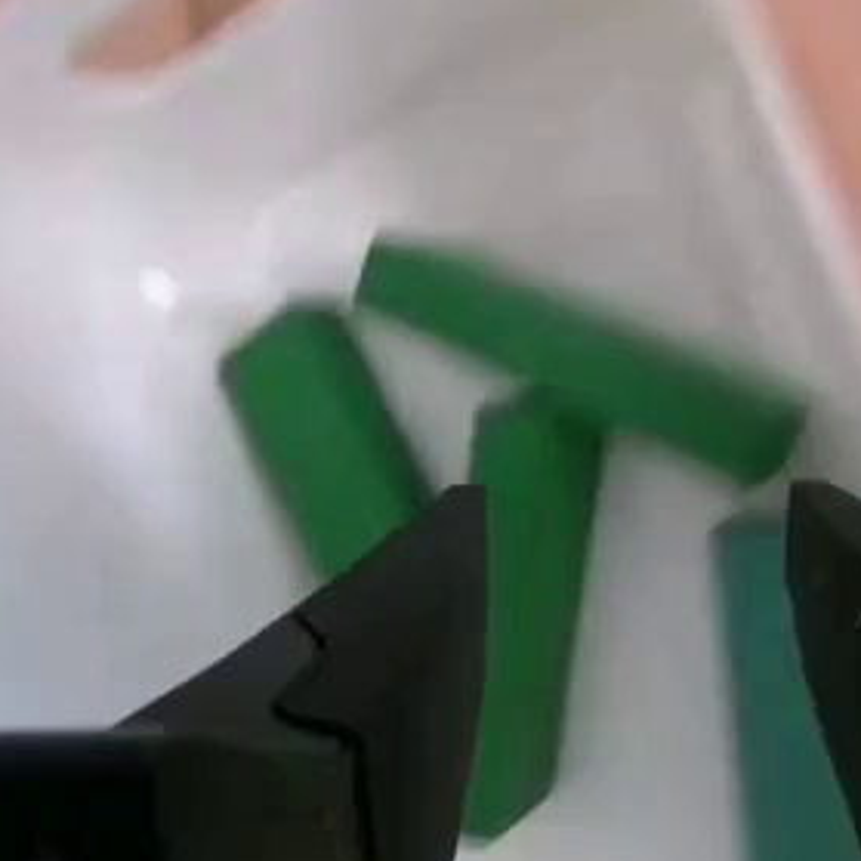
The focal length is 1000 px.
[request] Looking at the green block at (x=646, y=384), how wide is it?
[reply] 1.5 centimetres
[request] How far does the green block at (x=646, y=384) extend at its longest?
A. 11.9 centimetres
B. 3.6 centimetres
C. 5.4 centimetres
D. 8.0 centimetres
[reply] D.
[request] camera to the green block at (x=646, y=384) distance pls
A. 16.3 centimetres
B. 8.2 centimetres
[reply] A.
